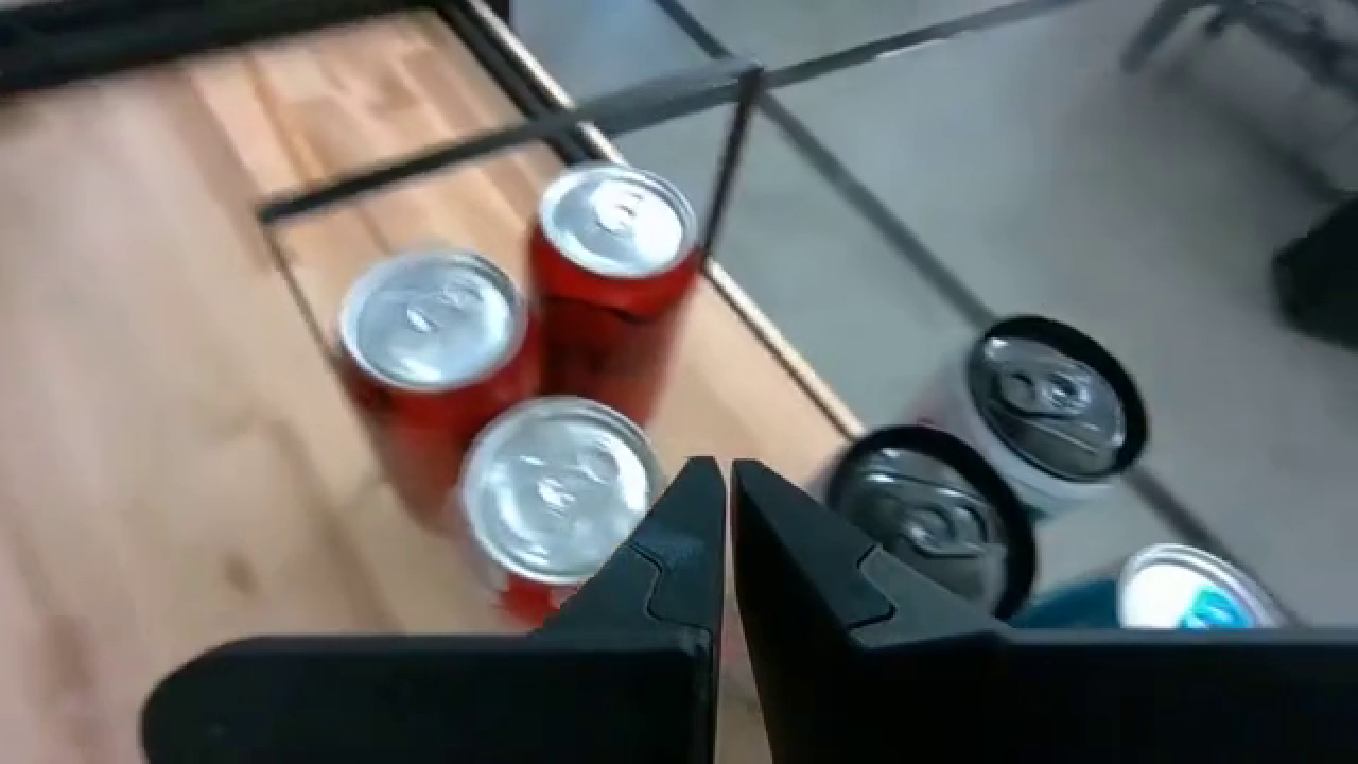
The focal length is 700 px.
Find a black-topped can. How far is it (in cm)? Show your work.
Position in the image: (1034, 400)
Endpoints: (968, 352), (1123, 473)
Span in pixels = √((1123 - 968)² + (473 - 352)²) = 197 px
Physical span ≈ 5.1 cm
Depth = focal length × physical span / span in pixels = 700 × 5.1 / 197 = 18.1 cm
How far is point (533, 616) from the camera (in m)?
0.19
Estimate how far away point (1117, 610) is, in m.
0.19
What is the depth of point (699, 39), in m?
2.02
